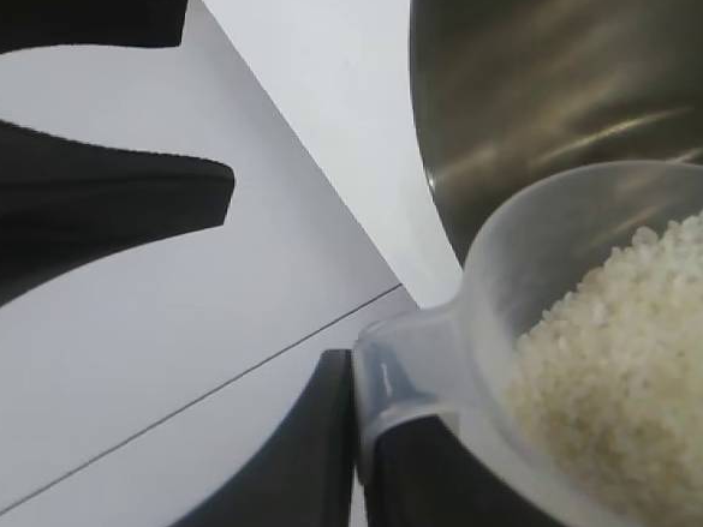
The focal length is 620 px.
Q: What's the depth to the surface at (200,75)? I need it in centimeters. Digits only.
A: 68.5
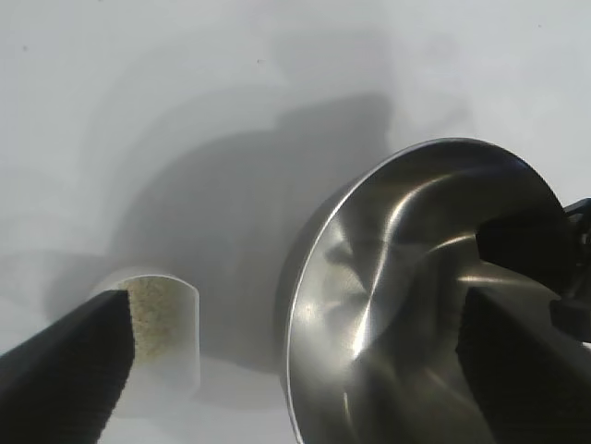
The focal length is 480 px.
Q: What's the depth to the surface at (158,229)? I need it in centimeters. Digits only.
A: 31.6
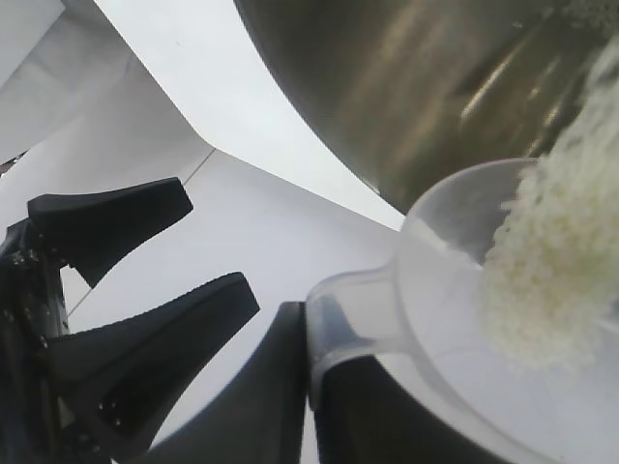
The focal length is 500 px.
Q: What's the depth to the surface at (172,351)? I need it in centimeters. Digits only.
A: 17.7
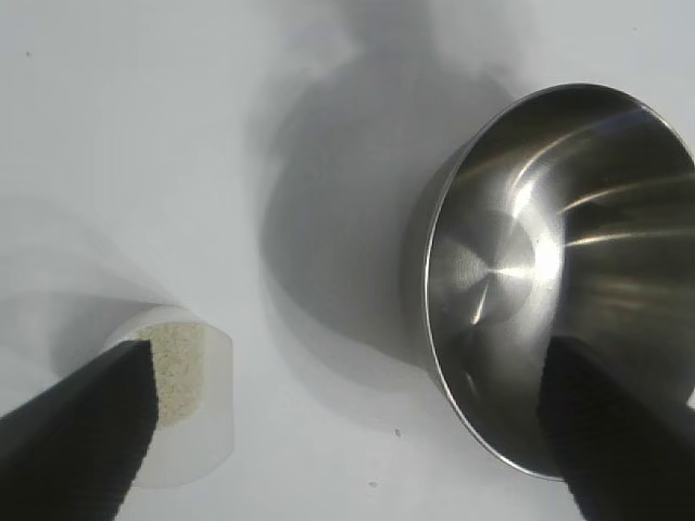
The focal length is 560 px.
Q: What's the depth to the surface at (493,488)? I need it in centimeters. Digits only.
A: 39.6
